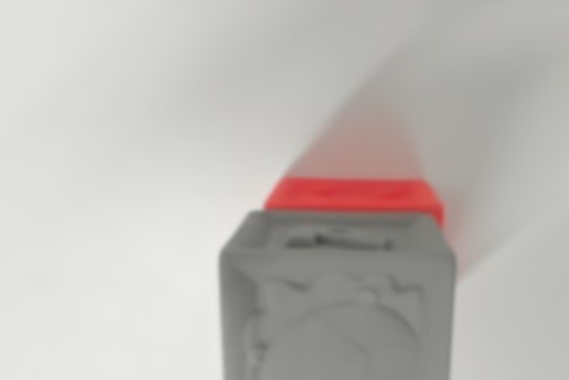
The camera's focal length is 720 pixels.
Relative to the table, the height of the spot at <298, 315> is 10.7 cm.
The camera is 26.7 cm above the table.
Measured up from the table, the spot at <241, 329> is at 10.7 cm.
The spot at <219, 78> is 0.0 cm above the table.
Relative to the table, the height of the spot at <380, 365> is 10.7 cm.
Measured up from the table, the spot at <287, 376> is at 10.7 cm.
